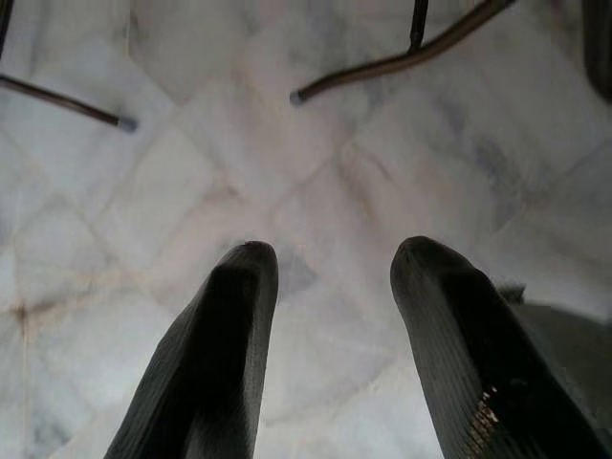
Along the camera's viewing axis, point x=295, y=203 is 0.692 m out.
Between point x=299, y=187 and point x=95, y=76, the more distant from the lens is point x=95, y=76.
The 3D distance between point x=396, y=433 and point x=50, y=295 comes to 0.719 m.
The distance from the camera to point x=396, y=433 is 0.634 m.
In the real scene, point x=299, y=187 and point x=295, y=203 are separated by 0.029 m, point to point.
Of the two, point x=50, y=295 and point x=382, y=167, the one nearest the camera is point x=382, y=167.
From the viewpoint of this photo, point x=519, y=242 is 0.625 m away.
